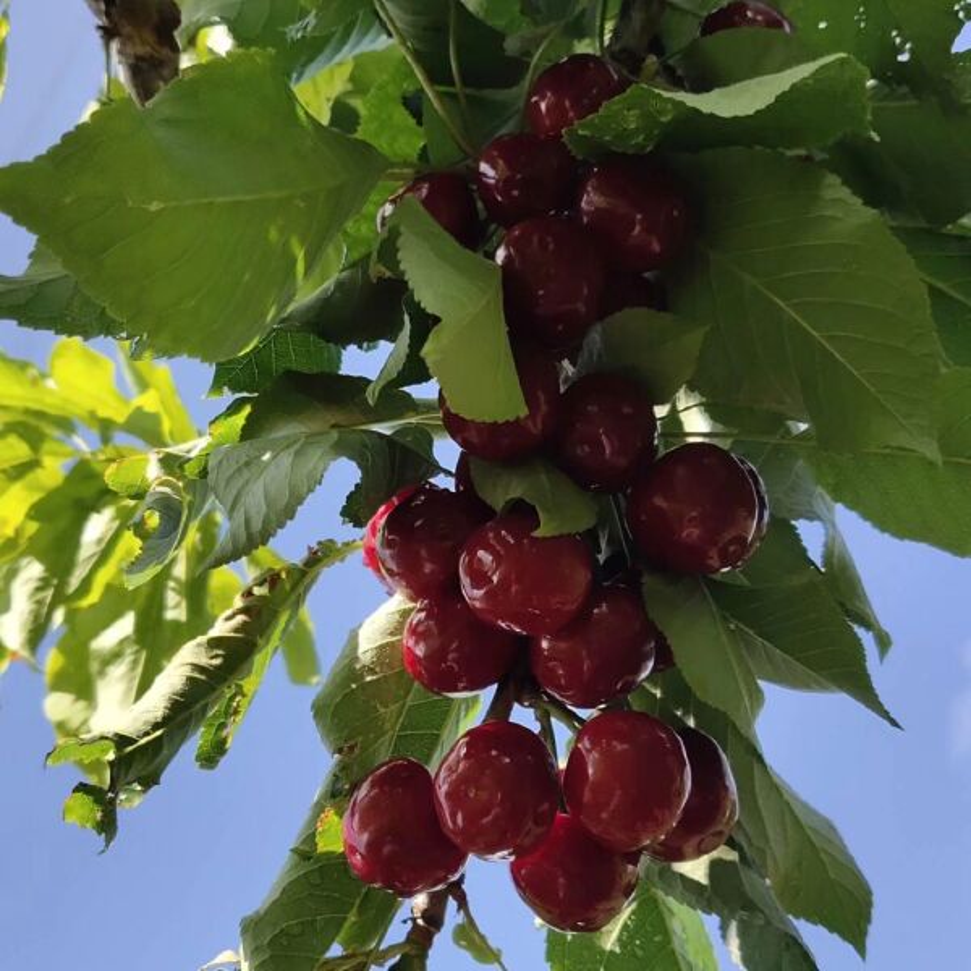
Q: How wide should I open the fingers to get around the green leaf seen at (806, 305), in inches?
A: The green leaf seen at (806, 305): about 1.7 inches.
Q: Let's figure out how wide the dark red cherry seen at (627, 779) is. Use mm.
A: Around 23 millimetres, I'd say.
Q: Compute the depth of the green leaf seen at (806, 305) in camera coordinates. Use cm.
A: Looks like 33.7 centimetres.
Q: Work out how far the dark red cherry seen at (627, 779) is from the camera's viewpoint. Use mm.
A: It's roughly 340 millimetres from the lens.
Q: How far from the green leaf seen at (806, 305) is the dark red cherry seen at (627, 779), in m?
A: Around 0.092 metres, point to point.
